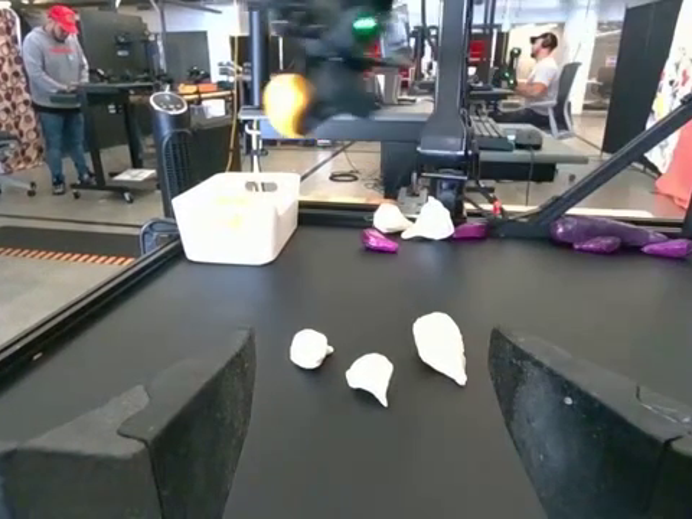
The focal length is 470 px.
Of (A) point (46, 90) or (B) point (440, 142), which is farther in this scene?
(A) point (46, 90)

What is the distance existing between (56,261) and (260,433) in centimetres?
287.8

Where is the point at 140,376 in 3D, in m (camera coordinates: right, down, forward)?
(-0.176, 0.101, 0.393)

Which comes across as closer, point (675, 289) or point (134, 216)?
point (675, 289)

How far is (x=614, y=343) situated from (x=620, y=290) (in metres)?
0.131

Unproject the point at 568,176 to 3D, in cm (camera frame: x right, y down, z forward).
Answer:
(54.2, -20.2, 115.1)

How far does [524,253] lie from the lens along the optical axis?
65.6 centimetres

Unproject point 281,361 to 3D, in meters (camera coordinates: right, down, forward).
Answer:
(-0.058, 0.091, 0.415)

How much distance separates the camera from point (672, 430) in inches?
2.43

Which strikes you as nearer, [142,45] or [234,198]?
[234,198]

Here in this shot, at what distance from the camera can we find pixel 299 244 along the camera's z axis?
0.690 meters

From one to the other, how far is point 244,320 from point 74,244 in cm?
294.9

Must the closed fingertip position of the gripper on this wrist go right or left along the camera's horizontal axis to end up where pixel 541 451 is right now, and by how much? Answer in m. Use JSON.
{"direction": "right", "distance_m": 0.029}

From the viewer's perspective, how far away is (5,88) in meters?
4.530

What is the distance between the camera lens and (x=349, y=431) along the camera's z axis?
0.331 meters

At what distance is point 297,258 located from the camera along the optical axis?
25.25 inches

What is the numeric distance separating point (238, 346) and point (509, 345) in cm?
5.6

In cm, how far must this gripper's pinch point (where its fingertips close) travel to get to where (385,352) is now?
32.5

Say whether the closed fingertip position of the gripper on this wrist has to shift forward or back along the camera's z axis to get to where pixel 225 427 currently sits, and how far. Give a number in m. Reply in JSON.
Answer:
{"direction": "back", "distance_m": 0.026}

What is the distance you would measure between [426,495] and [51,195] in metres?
4.668

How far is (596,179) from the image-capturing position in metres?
0.717

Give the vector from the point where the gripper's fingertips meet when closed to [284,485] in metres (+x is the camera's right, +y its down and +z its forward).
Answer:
(-0.045, 0.120, 0.177)

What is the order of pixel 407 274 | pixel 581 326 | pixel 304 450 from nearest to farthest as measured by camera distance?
pixel 304 450, pixel 581 326, pixel 407 274

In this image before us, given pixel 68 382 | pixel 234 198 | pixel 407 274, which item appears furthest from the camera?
pixel 234 198

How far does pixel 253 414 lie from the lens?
0.349 m

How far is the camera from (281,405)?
1.173 feet

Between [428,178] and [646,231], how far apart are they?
312 millimetres
